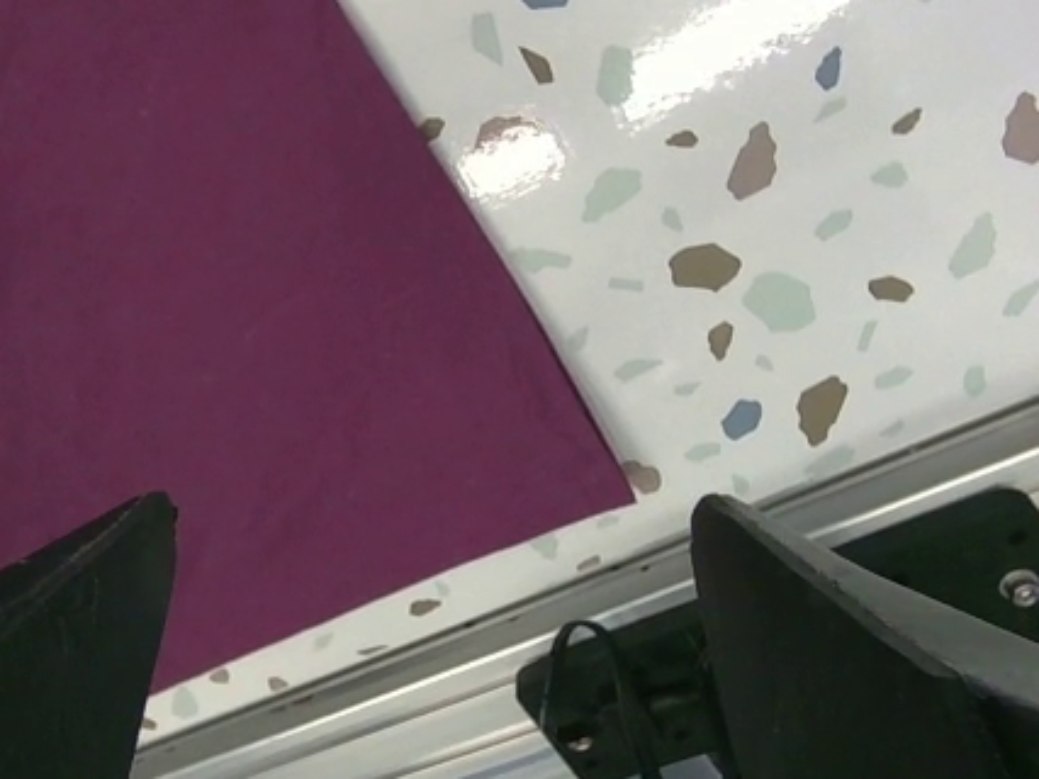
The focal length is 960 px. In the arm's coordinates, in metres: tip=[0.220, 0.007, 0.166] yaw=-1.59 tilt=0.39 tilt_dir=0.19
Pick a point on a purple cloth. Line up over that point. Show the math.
Purple cloth: at (49, 213)
Going straight down, the gripper lands at: (481, 209)
Gap right in the picture ~ -0.134 m
Gap up in the picture ~ -0.003 m
Picture right, in the arm's axes = (cos(yaw), sin(yaw)) = (cos(-1.59), sin(-1.59)) = (-0.019, -1.000)
Picture up, in the arm's axes = (-sin(yaw), cos(yaw)) = (1.000, -0.019)
Move = gap right * picture right + gap up * picture up = -0.134 * (-0.019, -1.000) + (-0.003) * (1.000, -0.019) = (0.000, 0.134) m
Goal = tip + move = (0.220, 0.007) + (0.000, 0.134) = (0.220, 0.141) m
Distance to move = sqrt(0.000**2 + 0.134**2) = 0.134 m
Lined up already (within 0.02 m)? 0.134 >= 0.02, so no
